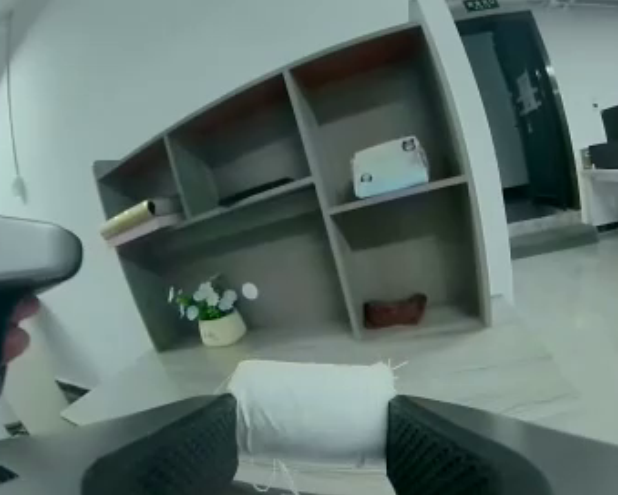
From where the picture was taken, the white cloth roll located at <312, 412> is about 3 inches away.
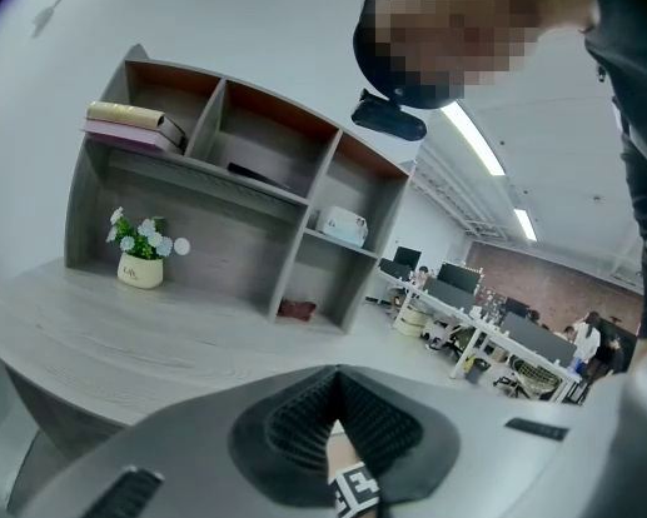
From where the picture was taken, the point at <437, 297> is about 88 inches away.
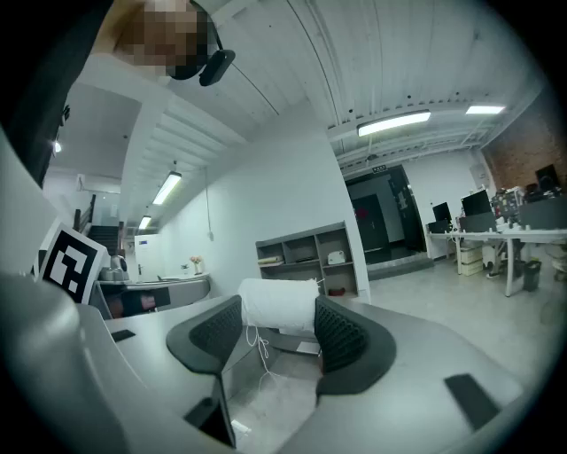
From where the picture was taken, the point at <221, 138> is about 62 inches away.
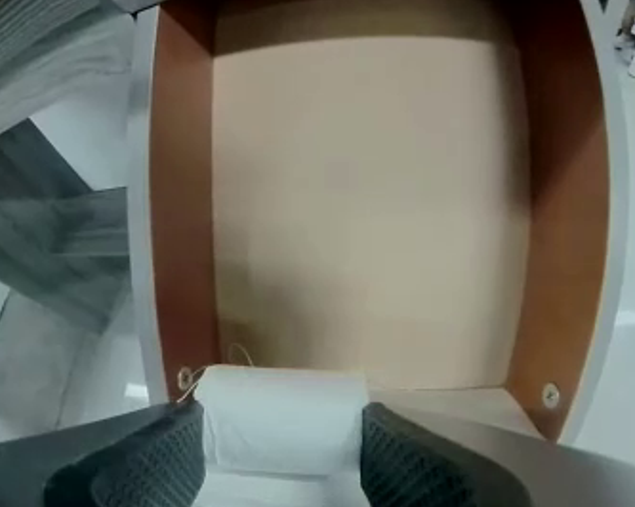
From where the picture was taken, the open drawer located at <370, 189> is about 5 inches away.
